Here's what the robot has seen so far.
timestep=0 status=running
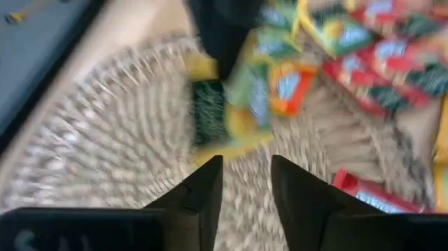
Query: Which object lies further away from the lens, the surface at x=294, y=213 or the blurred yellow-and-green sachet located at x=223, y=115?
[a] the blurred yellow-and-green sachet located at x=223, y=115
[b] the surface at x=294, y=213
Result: a
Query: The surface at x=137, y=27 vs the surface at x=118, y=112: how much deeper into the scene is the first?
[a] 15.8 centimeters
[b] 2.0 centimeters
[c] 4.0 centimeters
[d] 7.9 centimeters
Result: d
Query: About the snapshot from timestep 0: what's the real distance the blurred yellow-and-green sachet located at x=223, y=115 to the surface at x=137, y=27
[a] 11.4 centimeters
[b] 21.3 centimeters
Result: b
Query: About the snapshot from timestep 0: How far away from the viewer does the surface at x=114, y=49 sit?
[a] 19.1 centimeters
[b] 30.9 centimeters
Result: b
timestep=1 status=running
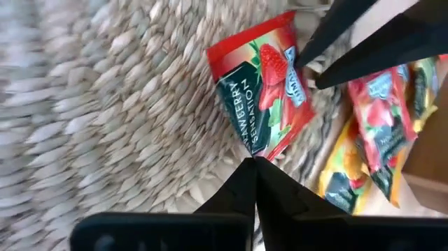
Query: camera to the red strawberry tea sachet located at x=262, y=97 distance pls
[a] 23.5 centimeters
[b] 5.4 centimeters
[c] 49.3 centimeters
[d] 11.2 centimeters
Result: d
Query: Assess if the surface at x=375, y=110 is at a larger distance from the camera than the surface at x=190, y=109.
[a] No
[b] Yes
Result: b
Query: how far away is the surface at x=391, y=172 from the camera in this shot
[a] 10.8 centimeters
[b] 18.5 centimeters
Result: b
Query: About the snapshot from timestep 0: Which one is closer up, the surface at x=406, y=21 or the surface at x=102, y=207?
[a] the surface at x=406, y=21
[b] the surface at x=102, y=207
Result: b
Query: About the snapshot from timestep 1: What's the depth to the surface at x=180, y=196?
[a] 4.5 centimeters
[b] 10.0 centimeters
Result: b
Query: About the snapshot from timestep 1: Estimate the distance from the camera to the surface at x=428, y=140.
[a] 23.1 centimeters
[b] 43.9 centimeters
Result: a
